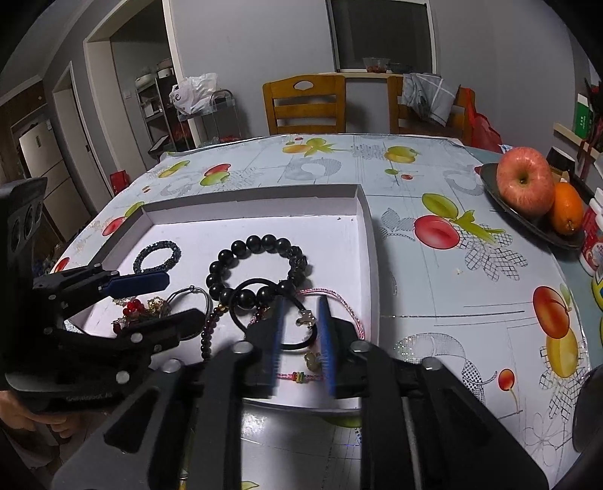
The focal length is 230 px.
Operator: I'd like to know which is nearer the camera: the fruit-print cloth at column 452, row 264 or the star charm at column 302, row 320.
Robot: star charm
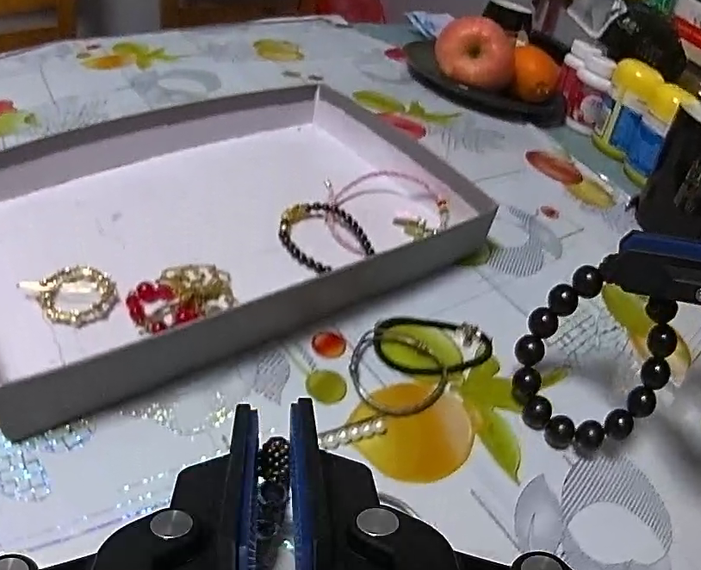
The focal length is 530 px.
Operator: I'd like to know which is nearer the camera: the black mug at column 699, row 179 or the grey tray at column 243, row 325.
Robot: grey tray
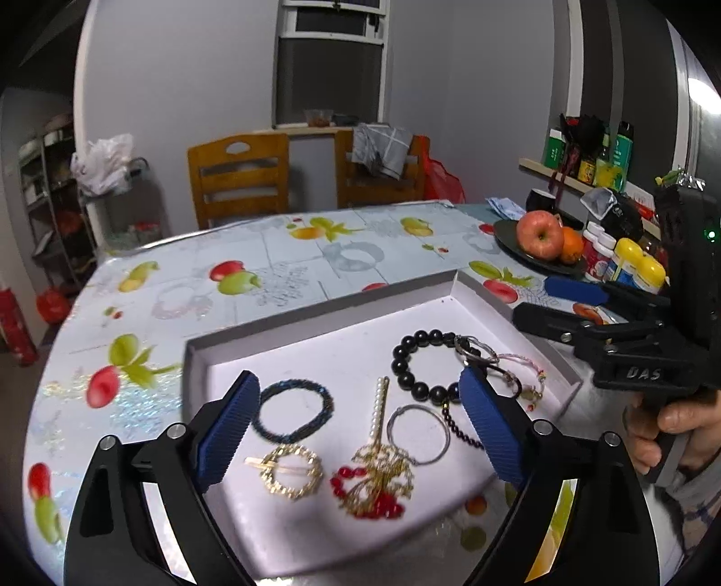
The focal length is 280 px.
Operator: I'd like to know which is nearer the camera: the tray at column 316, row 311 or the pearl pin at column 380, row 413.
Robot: pearl pin
